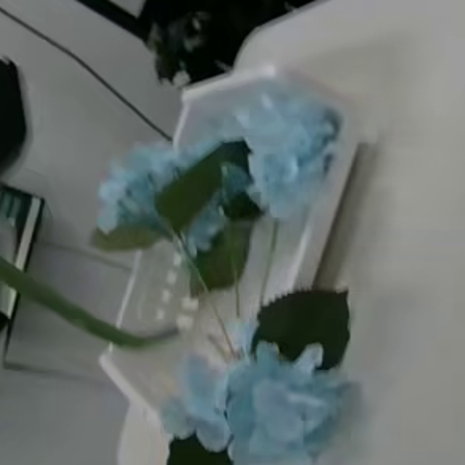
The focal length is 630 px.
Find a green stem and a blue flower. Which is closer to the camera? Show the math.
Green stem: pixel (273, 235), depth ≈ 72.7 cm
Blue flower: pixel (269, 405), depth ≈ 50.9 cm
Compare the depths: 50.9 < 72.7
Closer to the camera: blue flower
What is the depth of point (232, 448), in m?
0.521
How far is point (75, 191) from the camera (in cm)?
224.3
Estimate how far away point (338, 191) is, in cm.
60.4
